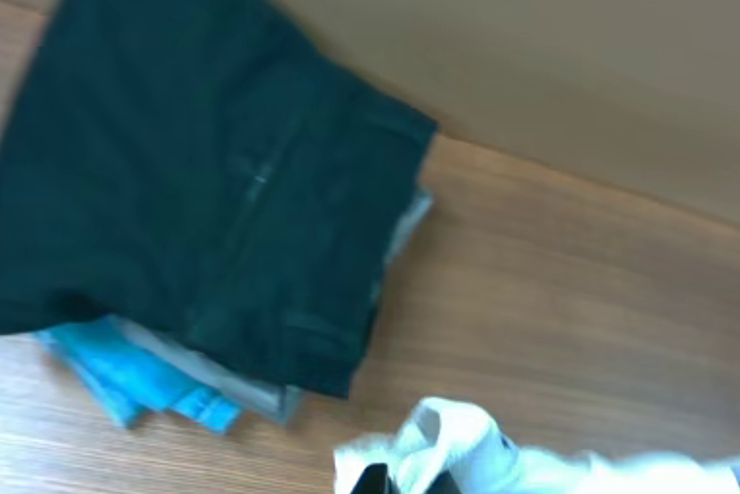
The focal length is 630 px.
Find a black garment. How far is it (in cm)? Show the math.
Position in the image: (192, 202)
Endpoints: (12, 109), (393, 228)
Size in pixels = √((393 - 12)² + (228 - 109)²) = 399 px
Physical size ≈ 24.5 cm
Distance from the camera = focal length × physical size / size in pixels = 630 × 24.5 / 399 = 38.7 cm
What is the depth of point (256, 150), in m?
0.416
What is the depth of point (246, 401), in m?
0.415
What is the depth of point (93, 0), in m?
0.395
